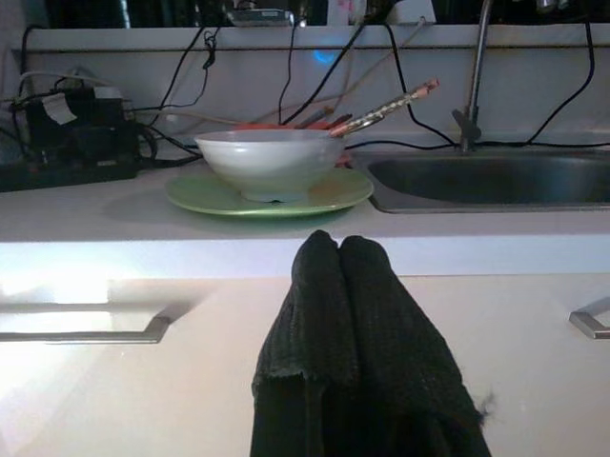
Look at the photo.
The spot at (522, 285) — depth, in cm?
Answer: 35.0
What's the straight distance from the spot at (522, 285) over to the spot at (219, 206), in cm?
Answer: 29.2
Q: distance between the spot at (128, 215) and the spot at (58, 234), in cm?
Answer: 6.6
depth from camera for the spot at (219, 206)
(Unit: cm)
Answer: 37.5
Estimate how far the spot at (493, 300) lies from the spot at (34, 132) in the physical scene. (Unit: cm)
Answer: 76.1
I need to know which is nearer the camera, the spot at (128, 215) or the spot at (34, 132).
Answer: spot at (128, 215)
